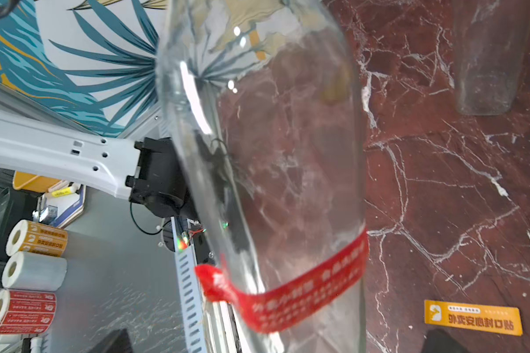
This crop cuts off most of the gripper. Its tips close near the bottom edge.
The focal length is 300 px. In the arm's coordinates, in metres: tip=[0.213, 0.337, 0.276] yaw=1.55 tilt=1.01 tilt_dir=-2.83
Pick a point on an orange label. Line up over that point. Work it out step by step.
Orange label: pixel (497, 319)
Going straight down, the gripper lands at: (393, 340)
Gap right in the picture ≈ 0.094 m
Gap up in the picture ≈ 0.017 m
Picture right, in the arm's axes = (cos(yaw), sin(yaw)) = (cos(1.55), sin(1.55)) = (0.021, 1.000)
Picture up, in the arm's axes = (-sin(yaw), cos(yaw)) = (-1.000, 0.021)
Move = gap right × picture right + gap up × picture up = 0.094 × (0.021, 1.000) + 0.017 × (-1.000, 0.021) = (-0.015, 0.094) m
New position = tip + move = (0.213, 0.337) + (-0.015, 0.094) = (0.198, 0.431) m
Length of the move = √((-0.015)² + 0.094²) = 0.095 m
Lined up already (within 0.02 m)? 0.095 ≥ 0.02, so no
